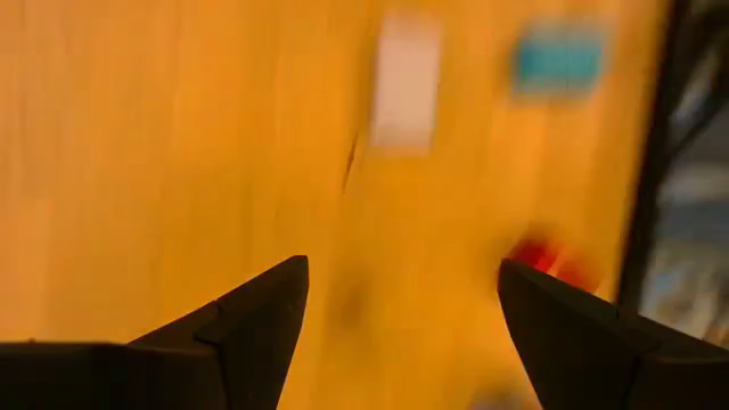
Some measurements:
Query: If this photo is mirrored horizontally, which side of the white block near column 404, row 80 will the red block near column 553, row 262 be on, left or right?
a. left b. right
Result: a.
Query: To find the teal block near column 557, row 60 in the image after spotting the white block near column 404, row 80, should I look right or left?
a. right b. left
Result: a.
Query: For someone facing the lens head-on, which arm, right or left, could reach the red block near column 553, row 262 without crossing their body?
a. right b. left
Result: b.
